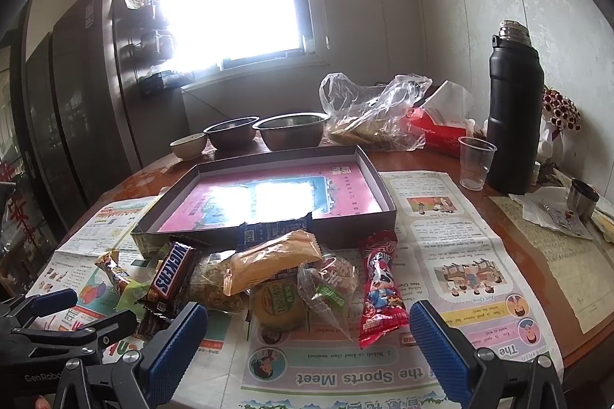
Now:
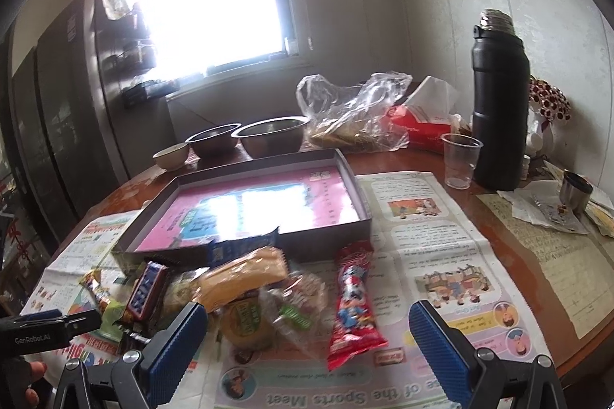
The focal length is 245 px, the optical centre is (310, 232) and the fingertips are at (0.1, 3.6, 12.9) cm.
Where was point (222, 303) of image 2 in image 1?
[254, 282]
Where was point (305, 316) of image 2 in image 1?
[340, 295]
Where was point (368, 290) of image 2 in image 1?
[393, 276]
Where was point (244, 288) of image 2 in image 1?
[280, 267]
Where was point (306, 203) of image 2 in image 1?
[329, 195]
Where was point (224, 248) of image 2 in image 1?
[255, 230]
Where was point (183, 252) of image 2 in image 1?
[210, 234]
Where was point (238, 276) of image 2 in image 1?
[275, 255]
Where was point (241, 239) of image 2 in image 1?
[273, 223]
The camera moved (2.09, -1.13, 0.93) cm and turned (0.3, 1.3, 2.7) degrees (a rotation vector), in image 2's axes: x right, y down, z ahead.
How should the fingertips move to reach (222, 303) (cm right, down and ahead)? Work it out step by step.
In image 1: (254, 282)
Lens distortion: too large to triangulate
Depth: about 15.7 cm
Right of the camera: about -6.1 cm
Down from the camera: about 4.9 cm
From the fingertips = (right, down, depth) - fingertips = (-6.1, 4.9, 15.7) - (0.1, 3.6, 12.9) = (-6.2, 1.3, 2.8) cm
Between the fingers? no
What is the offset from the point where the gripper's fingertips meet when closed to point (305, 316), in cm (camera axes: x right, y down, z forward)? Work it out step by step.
In image 1: (340, 295)
Lens distortion: small
With the camera's turn undone = (340, 295) rotated by (-0.3, -1.3, -2.7) degrees = (337, 295)
Shift in x = 337 - 305 = 32 px
Pixels from centre = 337 - 310 = 27 px
Depth = (focal length * move right - pixels from centre * move ahead) / shift = (245 * 2.09 - 27 * 0.93) / 32 = (512.05 - 25.11) / 32 = 486.94 / 32 = 15.2 cm
Right of the camera: about -0.3 cm
Down from the camera: about 5.4 cm
From the fingertips = (right, down, depth) - fingertips = (-0.3, 5.4, 15.2) - (0.1, 3.6, 12.9) = (-0.4, 1.8, 2.3) cm
Between the fingers? no
